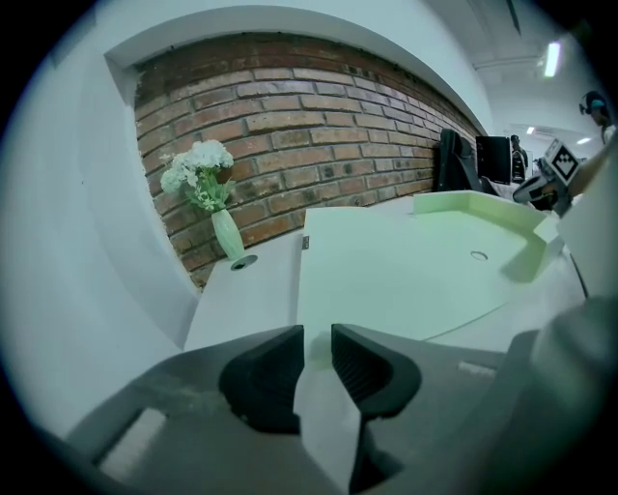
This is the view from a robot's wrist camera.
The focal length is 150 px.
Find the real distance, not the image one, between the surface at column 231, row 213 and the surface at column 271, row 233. The actual distance between the surface at column 231, row 213 and the surface at column 271, row 233 is close to 128mm.
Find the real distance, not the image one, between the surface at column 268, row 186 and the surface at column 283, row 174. The actual distance between the surface at column 268, row 186 and the surface at column 283, row 174 is close to 53mm.
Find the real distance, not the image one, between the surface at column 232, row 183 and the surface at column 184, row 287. The actual distance between the surface at column 232, row 183 and the surface at column 184, row 287 is close to 307mm.
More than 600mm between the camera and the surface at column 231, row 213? nope
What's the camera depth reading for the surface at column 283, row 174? The distance between the camera and the surface at column 283, row 174 comes out to 380mm.
